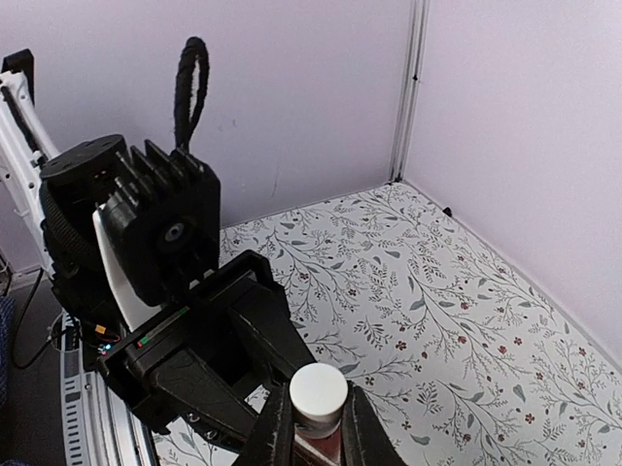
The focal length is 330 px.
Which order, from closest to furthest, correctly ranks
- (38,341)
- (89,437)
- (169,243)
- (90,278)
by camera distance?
(169,243) < (90,278) < (89,437) < (38,341)

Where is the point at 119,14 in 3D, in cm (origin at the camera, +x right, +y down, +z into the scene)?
(-31.9, -35.8, 40.1)

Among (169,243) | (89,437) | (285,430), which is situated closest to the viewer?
(285,430)

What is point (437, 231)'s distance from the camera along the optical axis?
2.276 feet

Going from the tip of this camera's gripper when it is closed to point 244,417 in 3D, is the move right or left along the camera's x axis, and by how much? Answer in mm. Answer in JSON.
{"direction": "left", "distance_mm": 26}

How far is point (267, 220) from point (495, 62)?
1.907 ft

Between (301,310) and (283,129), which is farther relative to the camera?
(283,129)

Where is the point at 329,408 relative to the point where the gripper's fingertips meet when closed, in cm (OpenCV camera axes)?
(0.3, -0.7, -1.7)

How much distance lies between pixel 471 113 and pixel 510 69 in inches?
5.47

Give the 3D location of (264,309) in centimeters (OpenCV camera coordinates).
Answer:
(-2.1, 3.4, 14.0)

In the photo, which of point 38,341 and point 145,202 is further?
point 38,341

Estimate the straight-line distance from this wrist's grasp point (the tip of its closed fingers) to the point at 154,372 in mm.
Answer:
66

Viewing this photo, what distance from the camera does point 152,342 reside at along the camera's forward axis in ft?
0.405

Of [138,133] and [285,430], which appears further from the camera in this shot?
[138,133]

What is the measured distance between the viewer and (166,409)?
0.135 metres

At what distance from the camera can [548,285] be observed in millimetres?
549

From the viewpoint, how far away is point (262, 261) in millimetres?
170

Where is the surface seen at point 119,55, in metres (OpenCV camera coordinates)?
(-0.330, -0.299, 0.444)

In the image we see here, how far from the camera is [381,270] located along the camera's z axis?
1.962ft

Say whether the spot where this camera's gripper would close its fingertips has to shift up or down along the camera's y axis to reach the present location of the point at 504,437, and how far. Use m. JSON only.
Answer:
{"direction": "down", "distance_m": 0.231}

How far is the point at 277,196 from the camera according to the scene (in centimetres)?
78.6

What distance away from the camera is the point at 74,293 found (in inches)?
7.83

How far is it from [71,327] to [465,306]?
689 mm

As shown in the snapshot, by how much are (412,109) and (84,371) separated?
0.891 m

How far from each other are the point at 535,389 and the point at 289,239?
0.527 metres

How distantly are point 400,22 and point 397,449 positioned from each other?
823 mm

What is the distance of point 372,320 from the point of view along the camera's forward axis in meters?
0.510
